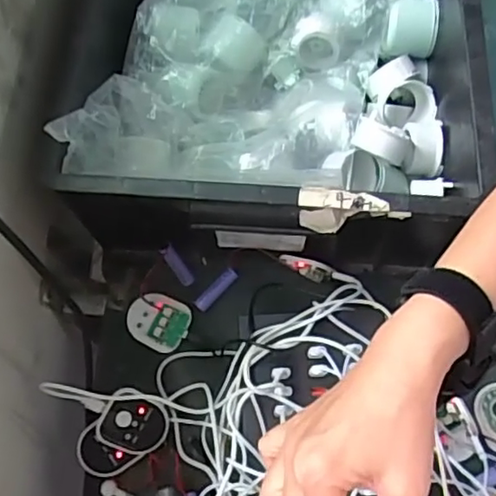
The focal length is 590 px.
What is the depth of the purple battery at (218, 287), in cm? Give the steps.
Opposite edges: (197, 309), (235, 271)
Physical size ≈ 5.3 cm
Size in the image = sqrt((235 - 197)^2 + (309 - 271)^2) = 54 px
Depth = focal length * physical size / size in the image = 590 * 5.3 / 54 = 57.9 cm
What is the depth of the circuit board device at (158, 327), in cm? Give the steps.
Opposite edges: (128, 307), (187, 336)
Physical size ≈ 6.2 cm
Size in the image = sqrt((187 - 128)^2 + (336 - 307)^2) = 66 px
Depth = focal length * physical size / size in the image = 590 * 6.2 / 66 = 55.4 cm
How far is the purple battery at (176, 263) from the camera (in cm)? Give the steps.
Opposite edges: (165, 248), (191, 285)
Physical size ≈ 4.5 cm
Size in the image = sqrt((191 - 165)^2 + (285 - 248)^2) = 45 px
Depth = focal length * physical size / size in the image = 590 * 4.5 / 45 = 59.0 cm
